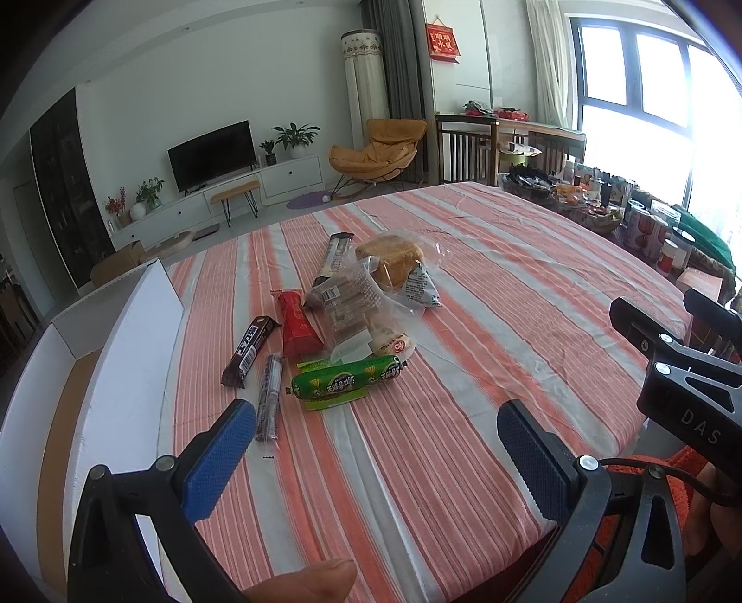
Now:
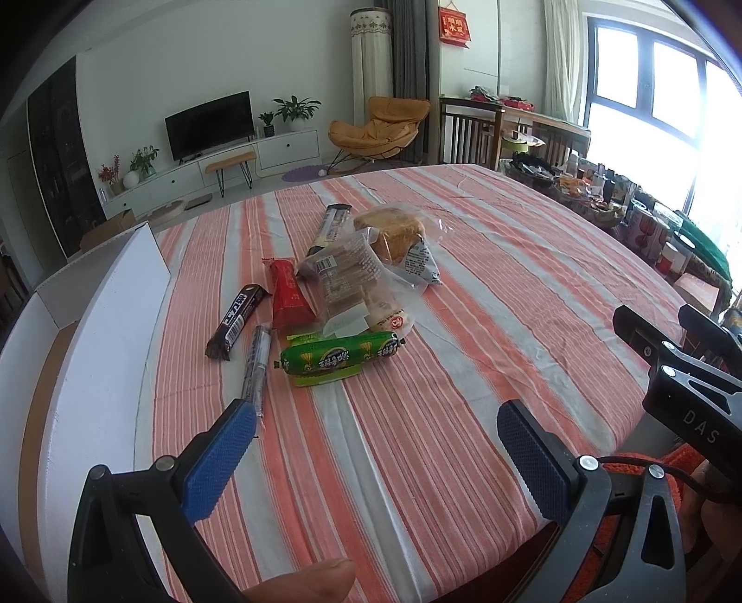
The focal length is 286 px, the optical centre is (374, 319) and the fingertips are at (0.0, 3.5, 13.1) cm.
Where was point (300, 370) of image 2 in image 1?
[310, 395]
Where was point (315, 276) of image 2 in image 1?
[321, 306]
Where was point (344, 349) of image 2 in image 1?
[349, 374]
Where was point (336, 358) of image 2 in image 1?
[343, 383]
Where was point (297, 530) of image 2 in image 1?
[311, 542]
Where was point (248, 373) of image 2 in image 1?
[262, 400]
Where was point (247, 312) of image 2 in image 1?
[259, 343]
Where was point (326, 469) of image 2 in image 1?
[337, 484]
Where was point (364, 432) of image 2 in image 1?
[372, 450]
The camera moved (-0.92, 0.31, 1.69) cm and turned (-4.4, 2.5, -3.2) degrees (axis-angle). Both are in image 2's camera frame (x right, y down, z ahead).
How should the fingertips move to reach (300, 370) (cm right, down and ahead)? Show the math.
Match in image 1: (310, 395)
Lens distortion: small
With the camera's turn undone = (310, 395) rotated by (4.4, -2.5, 3.2) degrees = (294, 369)
Shift in x = 294 - 300 = -6 px, too small to triangulate
Depth by eye ~ 21.5 cm
Right of the camera ~ -5.8 cm
Down from the camera ~ 4.0 cm
Offset = (right, down, depth) - fingertips = (-5.8, 4.0, 21.5) - (0.0, 3.5, 13.1) = (-5.8, 0.5, 8.4) cm
If I closed now, would that point be between the fingertips? no
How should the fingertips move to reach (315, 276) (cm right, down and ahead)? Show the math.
Match in image 1: (321, 306)
Lens distortion: small
With the camera's turn undone = (321, 306) rotated by (4.4, -2.5, 3.2) degrees = (309, 280)
Shift in x = 309 - 315 = -6 px, too small to triangulate
Depth by eye ~ 30.6 cm
Right of the camera ~ -6.5 cm
Down from the camera ~ -4.6 cm
Offset = (right, down, depth) - fingertips = (-6.5, -4.6, 30.6) - (0.0, 3.5, 13.1) = (-6.5, -8.1, 17.5) cm
If I closed now, would that point be between the fingertips? no
